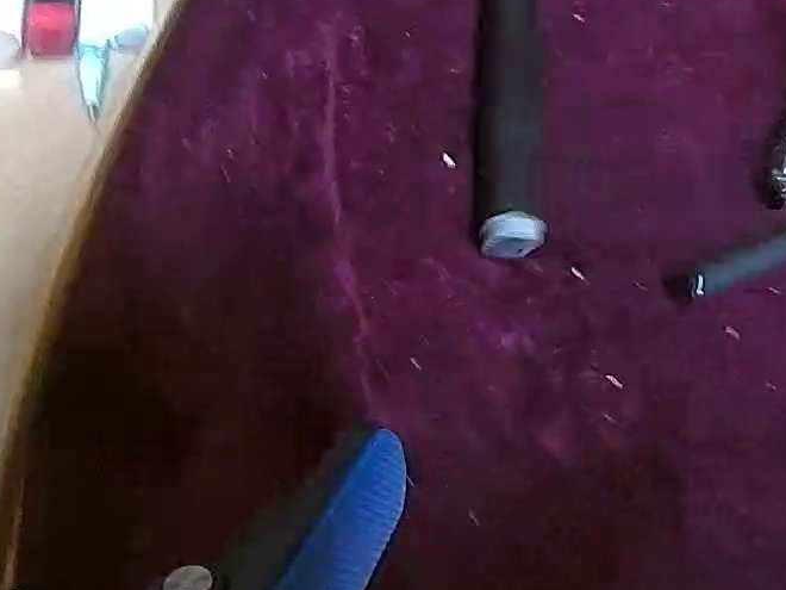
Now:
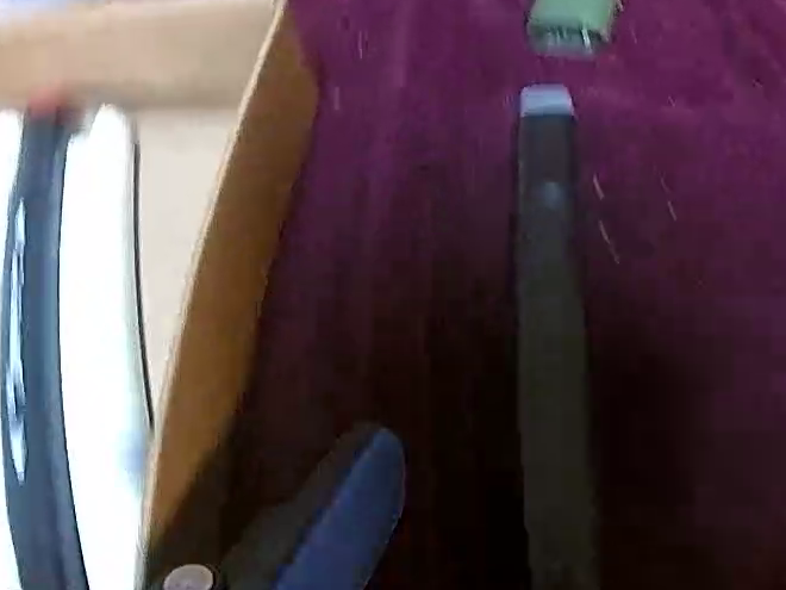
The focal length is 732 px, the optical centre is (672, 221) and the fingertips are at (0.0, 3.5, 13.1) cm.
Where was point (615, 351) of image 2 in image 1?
out of view
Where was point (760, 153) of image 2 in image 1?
out of view
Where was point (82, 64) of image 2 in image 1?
out of view
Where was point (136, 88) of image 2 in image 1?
out of view
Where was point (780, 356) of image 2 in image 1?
[547, 14]
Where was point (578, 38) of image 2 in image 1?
out of view
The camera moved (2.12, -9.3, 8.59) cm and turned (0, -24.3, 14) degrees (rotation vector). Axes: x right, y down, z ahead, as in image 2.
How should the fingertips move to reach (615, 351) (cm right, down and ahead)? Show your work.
Same point in image 1: out of view, so can't triangulate
Estimated depth ≈ 13.7 cm
Right of the camera = (x − centre x) × depth ÷ focal length = (615 − 672) × 13.7 ÷ 732 = -1.1 cm
Down from the camera = (y − centre y) × depth ÷ focal length = (351 − 221) × 13.7 ÷ 732 = 2.4 cm
From the fingertips = (right, down, depth) − fingertips = (-1.1, 2.4, 13.7) − (0.0, 3.5, 13.1) = (-1.1, -1.1, 0.6) cm
Is that point where the fingertips would close? maybe
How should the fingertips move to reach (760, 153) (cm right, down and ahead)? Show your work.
Same point in image 1: out of view, so can't triangulate
Estimated depth ≈ 16.5 cm
Right of the camera = (x − centre x) × depth ÷ focal length = (760 − 672) × 16.5 ÷ 732 = 2.0 cm
Down from the camera = (y − centre y) × depth ÷ focal length = (153 − 221) × 16.5 ÷ 732 = -1.5 cm
From the fingertips = (right, down, depth) − fingertips = (2.0, -1.5, 16.5) − (0.0, 3.5, 13.1) = (2.0, -5.0, 3.4) cm
Is that point where the fingertips would close? no
